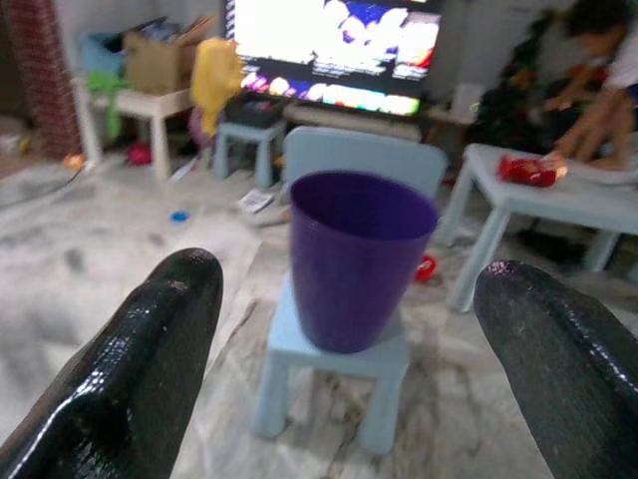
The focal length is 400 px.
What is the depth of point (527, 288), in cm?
8.4
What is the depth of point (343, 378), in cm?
114.6
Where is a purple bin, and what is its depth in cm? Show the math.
Pixel: (362, 227)
Opposite edges: (363, 174), (363, 349)
Apparent size = 349 − 174 = 175 px
Real size ≈ 37.3 cm
Depth = focal length × real size / apparent size = 400 × 37.3 / 175 = 85.3 cm
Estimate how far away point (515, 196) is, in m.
1.24
